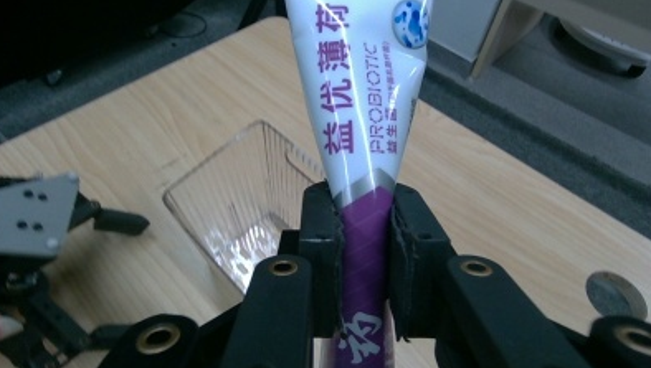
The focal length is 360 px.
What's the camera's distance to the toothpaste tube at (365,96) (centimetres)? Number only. 8.8
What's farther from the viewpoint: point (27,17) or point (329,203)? point (27,17)
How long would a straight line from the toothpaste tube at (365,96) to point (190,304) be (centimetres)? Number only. 27.4
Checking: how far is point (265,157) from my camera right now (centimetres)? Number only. 28.8
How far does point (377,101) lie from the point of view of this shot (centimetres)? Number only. 8.8
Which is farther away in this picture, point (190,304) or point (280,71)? point (280,71)
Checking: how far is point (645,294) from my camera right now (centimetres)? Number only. 31.8
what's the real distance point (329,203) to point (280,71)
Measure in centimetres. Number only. 42.2
